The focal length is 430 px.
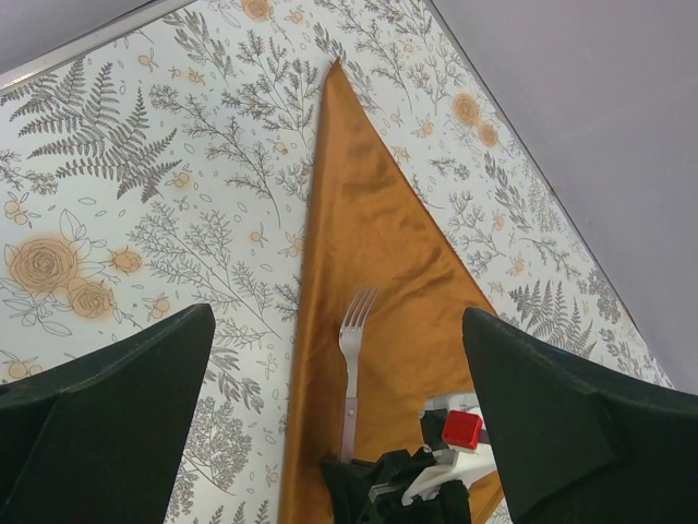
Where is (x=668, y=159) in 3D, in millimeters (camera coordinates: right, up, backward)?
(343, 111, -442)

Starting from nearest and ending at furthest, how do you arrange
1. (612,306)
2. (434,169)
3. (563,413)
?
1. (563,413)
2. (434,169)
3. (612,306)

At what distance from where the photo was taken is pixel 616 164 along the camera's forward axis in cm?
48.3

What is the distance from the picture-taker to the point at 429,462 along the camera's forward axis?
285 millimetres

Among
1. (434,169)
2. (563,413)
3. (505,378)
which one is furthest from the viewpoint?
(434,169)

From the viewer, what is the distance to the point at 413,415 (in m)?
0.428

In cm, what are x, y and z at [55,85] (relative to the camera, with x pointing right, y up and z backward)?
(-22.6, 14.3, -33.5)

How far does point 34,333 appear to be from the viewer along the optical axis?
312 millimetres

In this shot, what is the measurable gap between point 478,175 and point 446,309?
0.538 feet

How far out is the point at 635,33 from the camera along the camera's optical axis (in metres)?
0.393

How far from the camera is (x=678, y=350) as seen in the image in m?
0.581

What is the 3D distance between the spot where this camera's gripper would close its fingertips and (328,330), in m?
0.255

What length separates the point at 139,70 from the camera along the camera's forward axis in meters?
0.361

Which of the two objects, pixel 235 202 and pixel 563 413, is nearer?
pixel 563 413

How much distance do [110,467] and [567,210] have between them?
1.956 feet

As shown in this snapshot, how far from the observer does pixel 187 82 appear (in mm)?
376

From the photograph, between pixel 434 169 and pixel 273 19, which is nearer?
pixel 273 19

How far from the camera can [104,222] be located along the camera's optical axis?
0.338 m

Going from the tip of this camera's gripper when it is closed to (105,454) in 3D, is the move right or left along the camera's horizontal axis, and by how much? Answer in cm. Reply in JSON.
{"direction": "left", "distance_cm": 4.5}

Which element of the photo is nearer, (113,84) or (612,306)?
(113,84)

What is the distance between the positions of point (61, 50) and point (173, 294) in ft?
0.711

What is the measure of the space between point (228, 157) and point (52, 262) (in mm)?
163

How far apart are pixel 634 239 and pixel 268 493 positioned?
51.2cm

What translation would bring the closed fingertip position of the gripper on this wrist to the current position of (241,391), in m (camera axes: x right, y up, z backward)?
(-0.083, -0.089, -0.216)

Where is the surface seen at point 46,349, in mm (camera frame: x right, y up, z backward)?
(-218, -62, -313)

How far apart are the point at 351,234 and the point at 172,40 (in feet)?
0.774

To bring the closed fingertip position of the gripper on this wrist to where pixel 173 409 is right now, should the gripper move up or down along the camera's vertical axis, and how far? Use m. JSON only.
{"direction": "down", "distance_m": 0.022}
